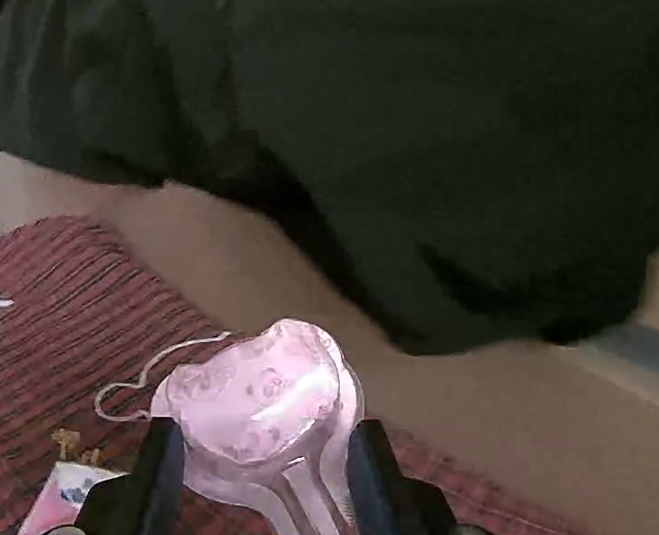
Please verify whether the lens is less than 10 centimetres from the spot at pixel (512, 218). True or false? false
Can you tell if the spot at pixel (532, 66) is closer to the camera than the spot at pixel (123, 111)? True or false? true
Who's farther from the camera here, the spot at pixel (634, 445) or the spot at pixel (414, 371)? spot at pixel (414, 371)
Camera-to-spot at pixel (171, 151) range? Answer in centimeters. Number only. 36.0
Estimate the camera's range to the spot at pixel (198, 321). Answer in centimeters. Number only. 40.1
